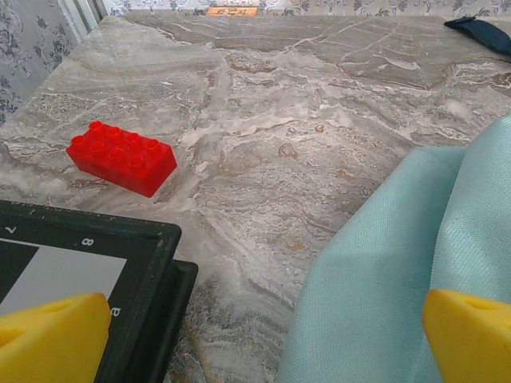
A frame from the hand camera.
Prompt: To get the black-framed checkerboard at (x=73, y=272) onto the red brick at (x=120, y=155), is the required image direction down or up?
Response: up

Prompt: With the black-framed checkerboard at (x=73, y=272) as the destination, does the red brick at (x=120, y=155) travel closer to the camera or farther from the camera?
Response: closer

Prompt: Would you say the red brick at (x=120, y=155) is wider than 2 cm? Write 1 for yes and 0 for no.
Response: 1

Prompt: Identify the direction, left or right, in which the black-framed checkerboard at (x=73, y=272) must move to be horizontally centred in the picture.
Response: right

Prompt: Should the red brick at (x=120, y=155) go left or right if it is to be horizontally centred in this photo?
Response: right

